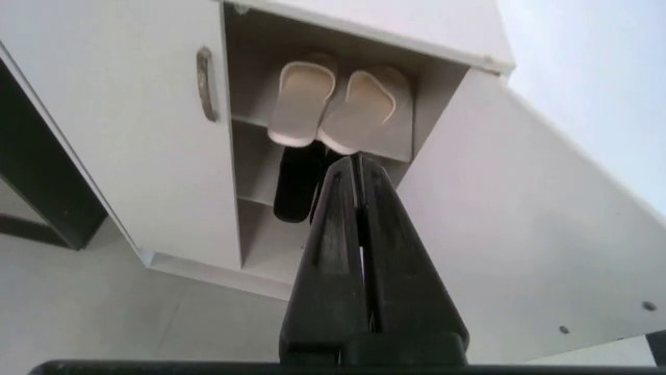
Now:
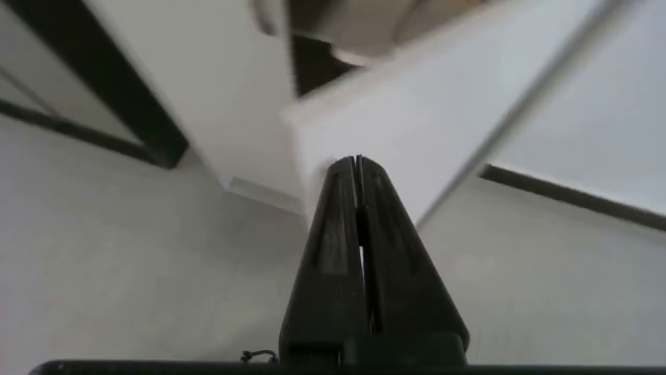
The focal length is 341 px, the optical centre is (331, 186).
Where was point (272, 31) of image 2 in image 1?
[216, 118]
